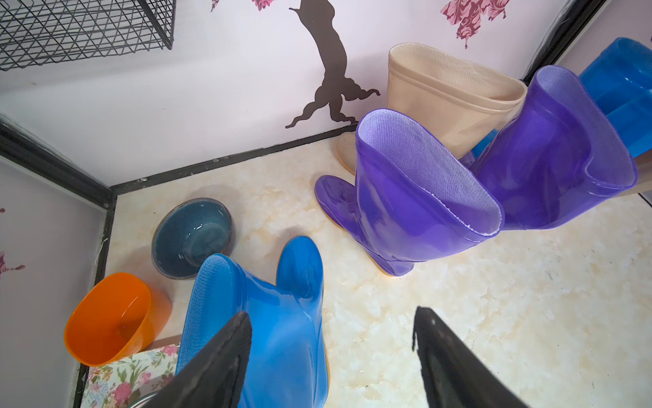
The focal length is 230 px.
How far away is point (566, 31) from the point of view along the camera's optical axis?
1.825ft

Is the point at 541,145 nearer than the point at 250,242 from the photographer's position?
Yes

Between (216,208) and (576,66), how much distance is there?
944 mm

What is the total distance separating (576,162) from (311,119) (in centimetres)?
48.3

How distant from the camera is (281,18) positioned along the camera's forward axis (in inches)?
15.22

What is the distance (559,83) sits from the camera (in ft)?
0.830

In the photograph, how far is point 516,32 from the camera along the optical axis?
0.559 meters

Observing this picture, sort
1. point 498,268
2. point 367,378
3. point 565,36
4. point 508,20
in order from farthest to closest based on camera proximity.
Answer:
1. point 565,36
2. point 508,20
3. point 498,268
4. point 367,378

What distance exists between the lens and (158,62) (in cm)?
38.2

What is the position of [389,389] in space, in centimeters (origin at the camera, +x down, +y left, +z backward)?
(27.0, -9.9, -36.5)

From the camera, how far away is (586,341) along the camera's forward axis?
38.0 centimetres

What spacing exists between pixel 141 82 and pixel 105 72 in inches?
1.81

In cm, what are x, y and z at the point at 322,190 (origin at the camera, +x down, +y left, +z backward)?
(-2.7, 0.8, -47.3)

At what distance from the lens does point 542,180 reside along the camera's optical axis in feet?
0.912

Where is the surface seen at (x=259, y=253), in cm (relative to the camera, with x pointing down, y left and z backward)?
(9.2, 13.3, -46.1)

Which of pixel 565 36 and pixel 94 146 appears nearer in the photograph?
pixel 94 146

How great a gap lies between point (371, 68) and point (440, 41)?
0.171 m

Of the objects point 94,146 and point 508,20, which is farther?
point 508,20

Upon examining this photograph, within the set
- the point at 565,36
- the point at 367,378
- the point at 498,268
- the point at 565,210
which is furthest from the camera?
the point at 565,36

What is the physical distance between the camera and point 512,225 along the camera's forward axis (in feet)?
1.052

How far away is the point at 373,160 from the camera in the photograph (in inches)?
9.13

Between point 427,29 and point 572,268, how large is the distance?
53.2 cm

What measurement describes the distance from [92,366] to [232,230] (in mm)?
242
